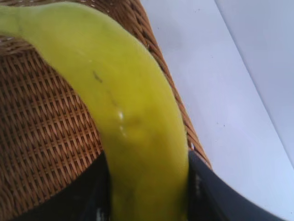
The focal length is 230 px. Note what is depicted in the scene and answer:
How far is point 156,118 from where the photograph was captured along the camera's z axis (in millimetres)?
86

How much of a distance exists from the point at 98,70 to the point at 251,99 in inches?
10.57

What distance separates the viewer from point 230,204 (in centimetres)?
7.3

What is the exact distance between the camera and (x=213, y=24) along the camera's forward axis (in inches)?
11.78

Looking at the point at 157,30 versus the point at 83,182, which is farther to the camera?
the point at 157,30

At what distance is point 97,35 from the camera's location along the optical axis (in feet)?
0.285

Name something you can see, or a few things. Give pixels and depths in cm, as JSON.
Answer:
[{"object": "banana", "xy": [124, 119], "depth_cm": 8.5}]

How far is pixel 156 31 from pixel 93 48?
0.650 ft

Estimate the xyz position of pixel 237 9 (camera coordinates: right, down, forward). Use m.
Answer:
(0.112, -0.121, 0.301)

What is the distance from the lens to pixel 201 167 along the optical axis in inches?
3.87

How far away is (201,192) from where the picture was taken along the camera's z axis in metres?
0.086

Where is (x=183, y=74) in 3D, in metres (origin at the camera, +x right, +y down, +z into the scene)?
(0.042, -0.037, 0.276)

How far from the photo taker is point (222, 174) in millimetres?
279

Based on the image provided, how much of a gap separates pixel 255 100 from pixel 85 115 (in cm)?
21.6

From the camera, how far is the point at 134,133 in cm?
8.5

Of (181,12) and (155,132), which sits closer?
(155,132)

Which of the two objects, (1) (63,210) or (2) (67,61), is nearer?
(1) (63,210)
